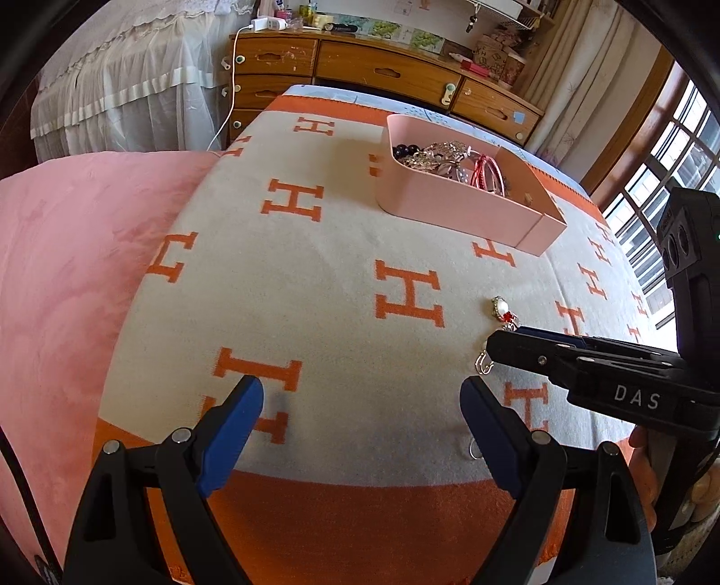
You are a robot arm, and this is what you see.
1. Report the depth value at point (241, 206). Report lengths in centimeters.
about 19.0 centimeters
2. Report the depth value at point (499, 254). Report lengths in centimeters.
about 22.3 centimeters
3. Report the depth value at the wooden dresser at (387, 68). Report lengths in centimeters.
about 67.1 centimeters
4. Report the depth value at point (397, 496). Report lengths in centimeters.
about 11.6 centimeters
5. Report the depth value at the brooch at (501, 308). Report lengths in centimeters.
about 18.2 centimeters
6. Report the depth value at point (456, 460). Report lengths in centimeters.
about 13.1 centimeters
